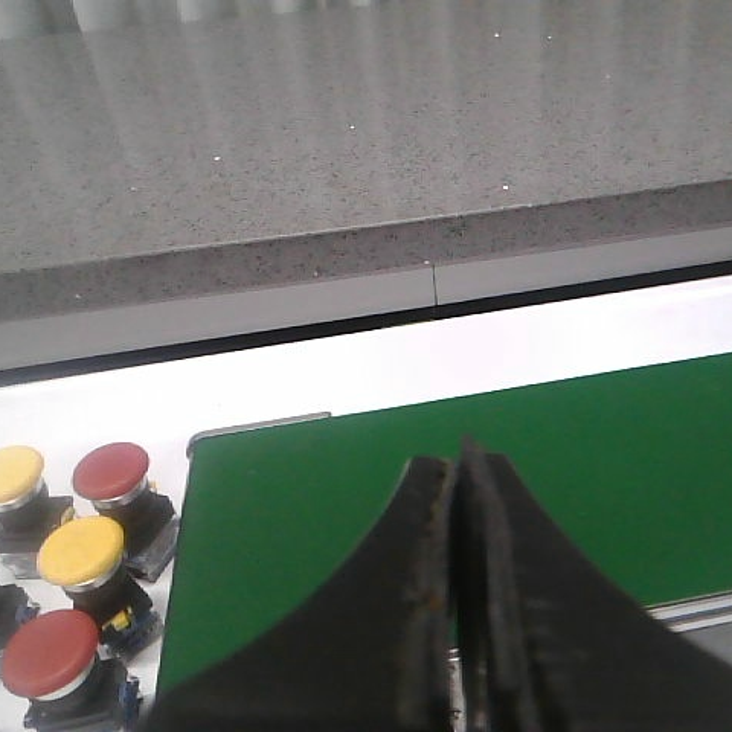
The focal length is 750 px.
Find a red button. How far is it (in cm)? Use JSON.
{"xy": [52, 647], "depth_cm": 31.4}
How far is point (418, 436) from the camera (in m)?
0.41
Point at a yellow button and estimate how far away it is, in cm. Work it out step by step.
Pixel: (83, 548)
Endpoints: (38, 552), (121, 552)
Size in the image = 121 − 38 = 83 px
True size ≈ 3.8 cm
Depth = focal length × true size ÷ size in the image = 750 × 3.8 ÷ 83 = 34.3 cm
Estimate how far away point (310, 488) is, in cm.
38.3
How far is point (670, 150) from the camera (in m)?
0.61
